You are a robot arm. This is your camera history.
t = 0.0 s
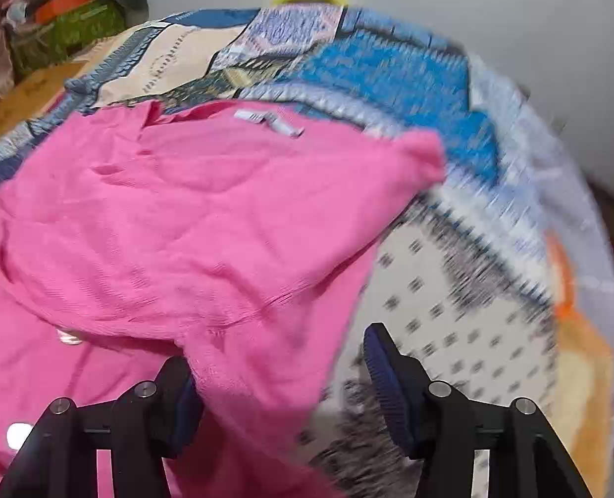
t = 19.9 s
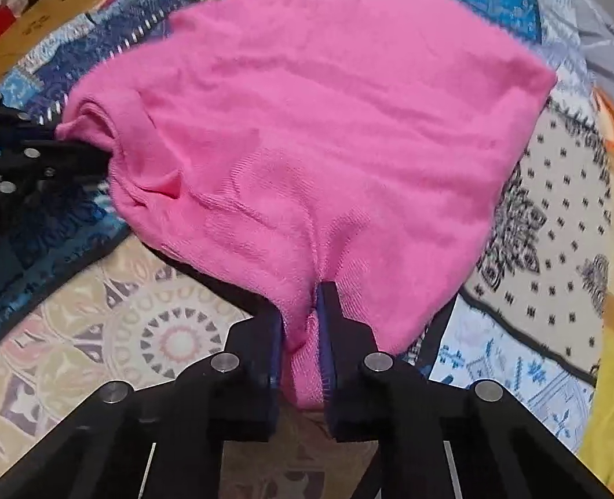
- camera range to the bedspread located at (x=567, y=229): 190 millimetres
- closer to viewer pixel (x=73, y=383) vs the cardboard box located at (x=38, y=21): pixel (x=73, y=383)
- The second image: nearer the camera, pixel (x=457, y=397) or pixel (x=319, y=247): pixel (x=457, y=397)
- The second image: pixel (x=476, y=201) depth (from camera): 153 millimetres
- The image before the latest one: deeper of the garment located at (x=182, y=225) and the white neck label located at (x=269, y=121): the white neck label
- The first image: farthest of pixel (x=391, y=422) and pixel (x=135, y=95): pixel (x=135, y=95)
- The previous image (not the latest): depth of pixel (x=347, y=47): 377 millimetres
